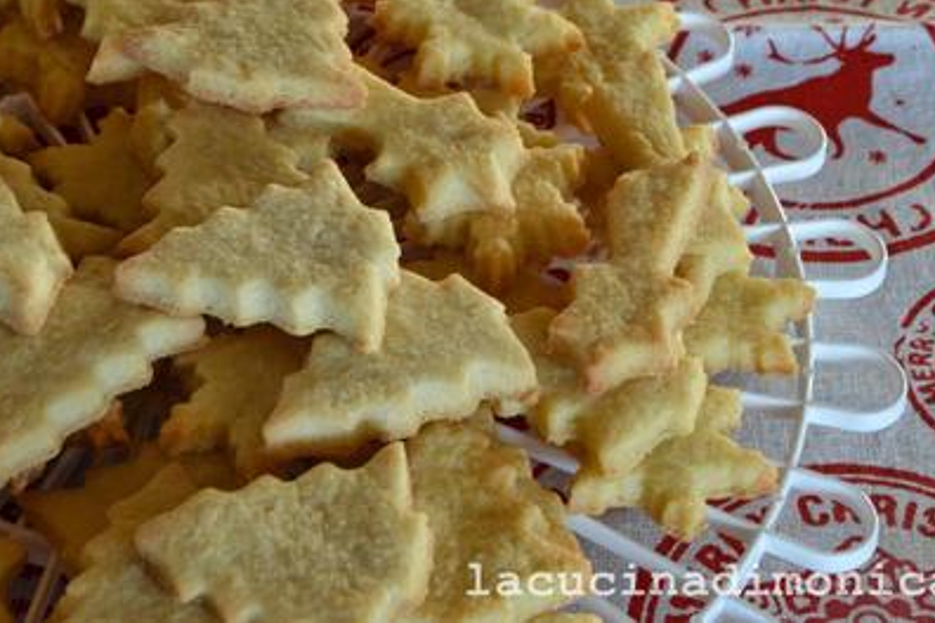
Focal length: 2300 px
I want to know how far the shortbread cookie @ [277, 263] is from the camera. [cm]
The camera sees the shortbread cookie @ [277, 263] at a depth of 47.9 cm.
